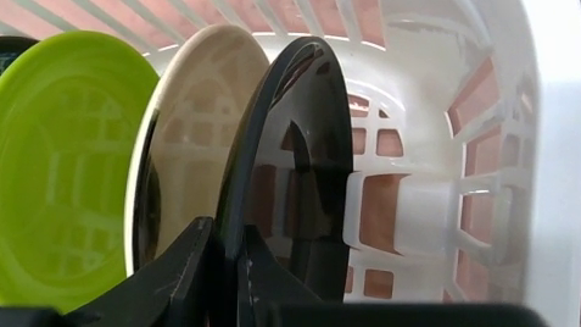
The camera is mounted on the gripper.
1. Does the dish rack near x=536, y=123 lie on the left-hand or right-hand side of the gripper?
Right
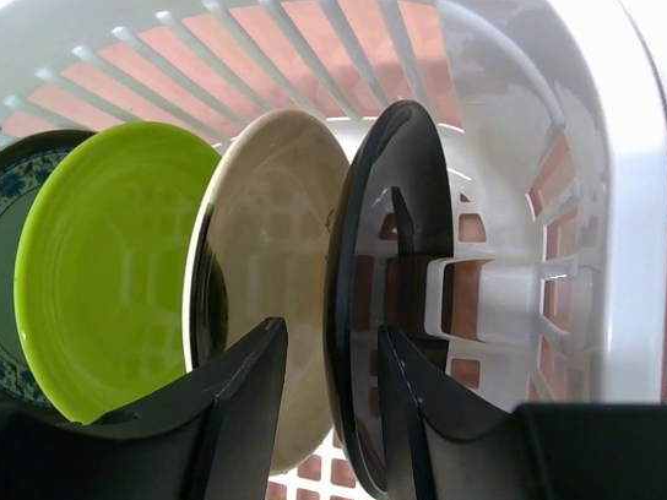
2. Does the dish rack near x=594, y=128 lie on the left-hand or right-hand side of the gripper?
Right
